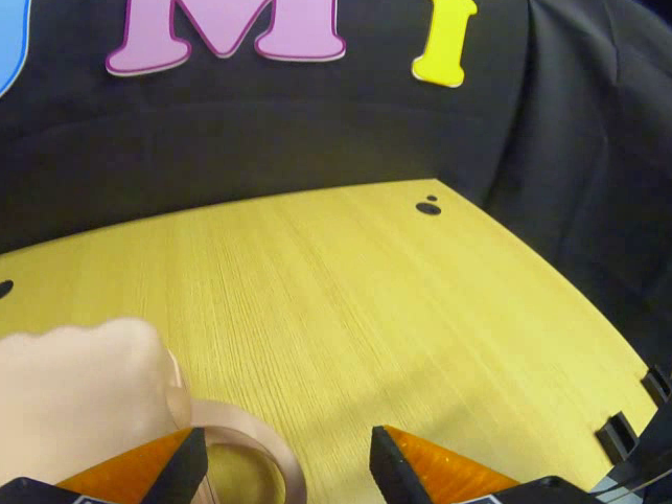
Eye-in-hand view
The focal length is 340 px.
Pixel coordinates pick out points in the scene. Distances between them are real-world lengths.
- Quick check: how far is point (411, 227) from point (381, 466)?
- 51.9 cm
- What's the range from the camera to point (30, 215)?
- 39.4 cm
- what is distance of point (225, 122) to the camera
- 46.3 cm
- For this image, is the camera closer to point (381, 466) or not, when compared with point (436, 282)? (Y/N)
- Y
